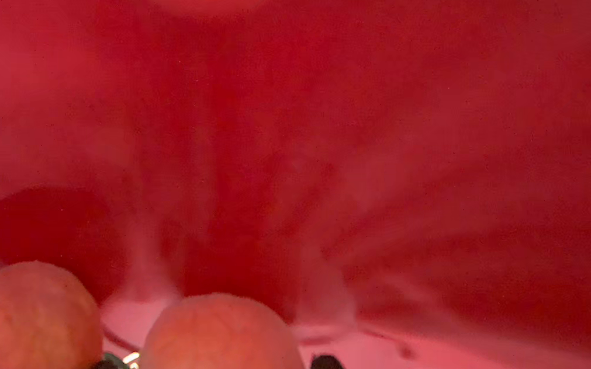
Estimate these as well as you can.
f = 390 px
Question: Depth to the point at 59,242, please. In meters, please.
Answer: 0.093 m

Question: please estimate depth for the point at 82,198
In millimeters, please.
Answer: 85 mm

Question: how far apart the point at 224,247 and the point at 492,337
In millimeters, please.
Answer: 60 mm

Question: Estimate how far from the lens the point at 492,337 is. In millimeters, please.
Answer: 94 mm

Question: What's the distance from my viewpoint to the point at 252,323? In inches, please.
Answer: 3.4 in

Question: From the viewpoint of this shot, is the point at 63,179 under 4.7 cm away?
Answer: No

